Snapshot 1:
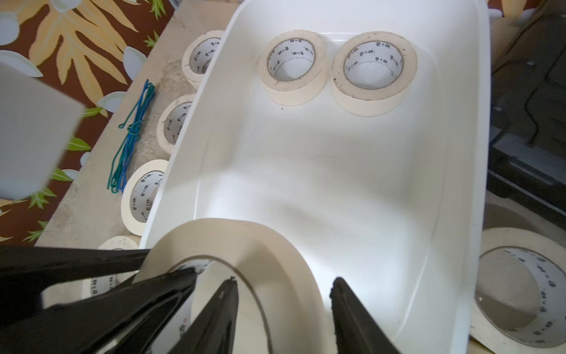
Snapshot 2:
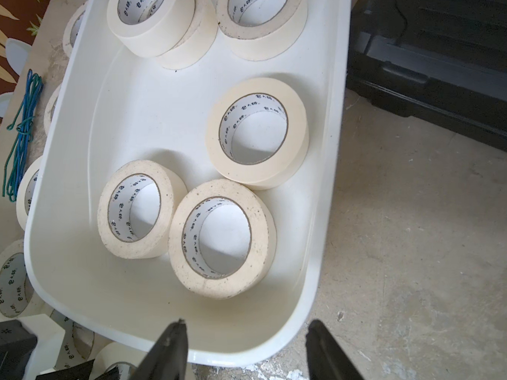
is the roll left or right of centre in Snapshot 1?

Right

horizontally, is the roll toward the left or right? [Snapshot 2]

Left

